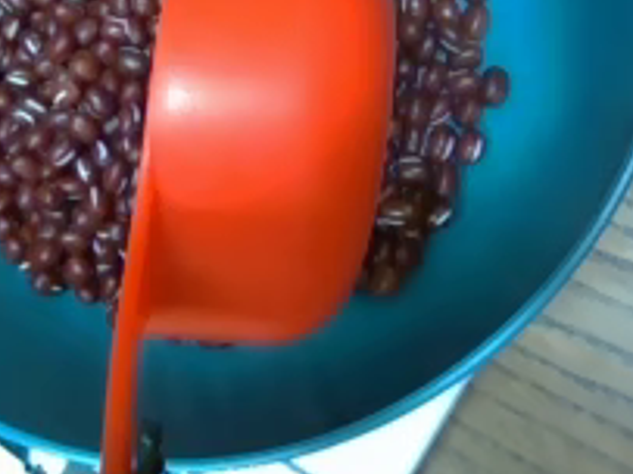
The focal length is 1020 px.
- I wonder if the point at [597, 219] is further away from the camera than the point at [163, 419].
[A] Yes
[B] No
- [B]
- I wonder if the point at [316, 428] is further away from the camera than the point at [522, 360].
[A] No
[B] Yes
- [A]
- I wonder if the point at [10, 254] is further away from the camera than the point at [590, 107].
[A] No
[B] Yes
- [B]
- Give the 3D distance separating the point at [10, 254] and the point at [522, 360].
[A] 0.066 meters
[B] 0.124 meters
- [B]
